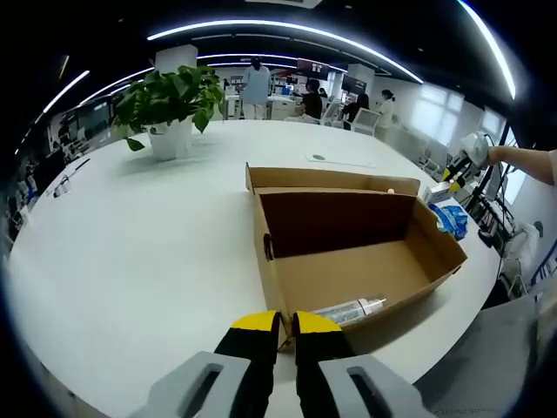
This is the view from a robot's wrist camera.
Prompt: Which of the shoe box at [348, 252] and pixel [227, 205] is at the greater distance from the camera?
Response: pixel [227, 205]

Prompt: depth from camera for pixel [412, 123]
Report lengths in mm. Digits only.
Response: 3374

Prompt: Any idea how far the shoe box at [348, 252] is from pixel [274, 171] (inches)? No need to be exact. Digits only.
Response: 8

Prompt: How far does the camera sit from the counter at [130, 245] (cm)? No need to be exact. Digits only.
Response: 22

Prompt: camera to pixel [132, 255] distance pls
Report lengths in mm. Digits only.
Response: 210

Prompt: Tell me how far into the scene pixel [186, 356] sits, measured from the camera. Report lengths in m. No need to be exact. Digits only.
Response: 0.14

